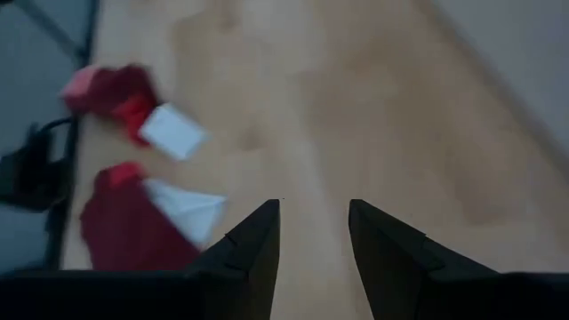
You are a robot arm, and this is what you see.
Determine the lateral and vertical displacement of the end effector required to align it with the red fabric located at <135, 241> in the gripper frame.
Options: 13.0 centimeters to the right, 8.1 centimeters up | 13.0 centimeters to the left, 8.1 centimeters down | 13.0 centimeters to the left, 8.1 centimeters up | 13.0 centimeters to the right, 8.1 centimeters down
13.0 centimeters to the left, 8.1 centimeters down

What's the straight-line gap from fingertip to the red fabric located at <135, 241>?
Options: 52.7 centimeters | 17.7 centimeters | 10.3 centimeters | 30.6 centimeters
17.7 centimeters

